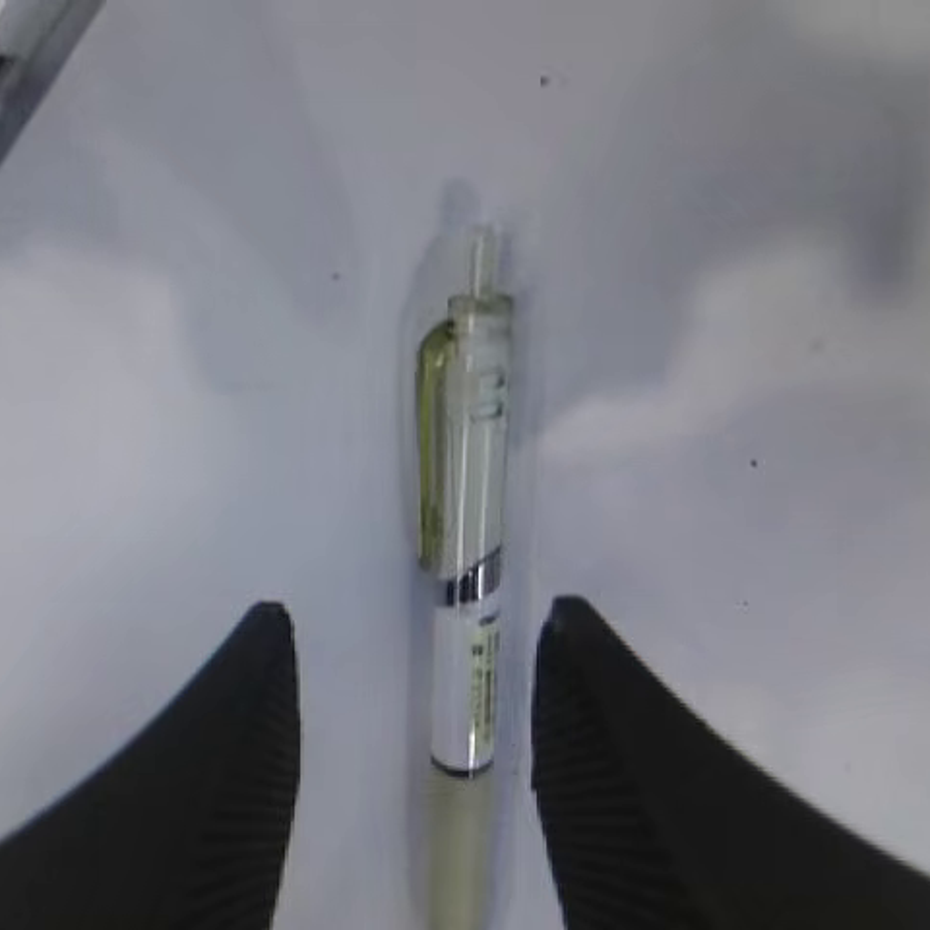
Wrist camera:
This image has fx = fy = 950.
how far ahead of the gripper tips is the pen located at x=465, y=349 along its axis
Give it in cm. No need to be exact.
4 cm
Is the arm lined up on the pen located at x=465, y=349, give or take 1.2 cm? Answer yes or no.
No
